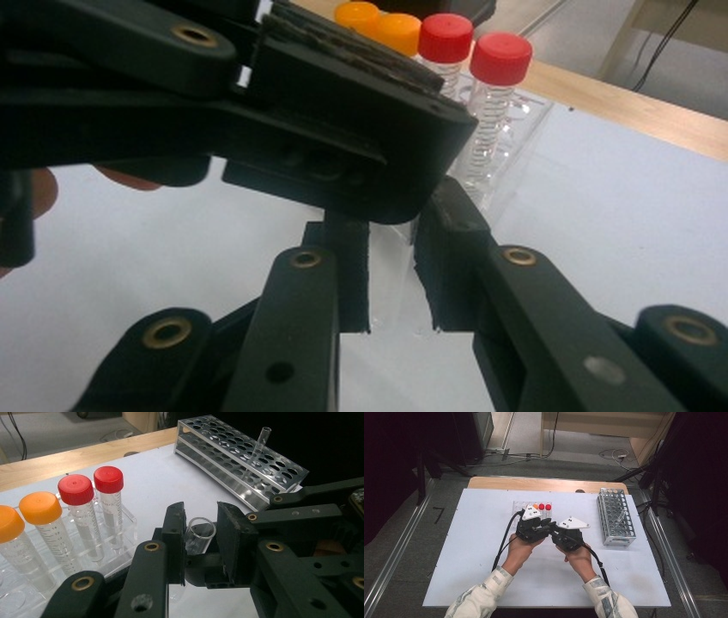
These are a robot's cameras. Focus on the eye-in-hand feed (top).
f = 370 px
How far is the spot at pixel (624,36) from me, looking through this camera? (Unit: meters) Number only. 1.233
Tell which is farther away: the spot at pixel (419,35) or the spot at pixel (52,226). spot at pixel (52,226)
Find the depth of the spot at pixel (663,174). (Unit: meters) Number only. 0.272
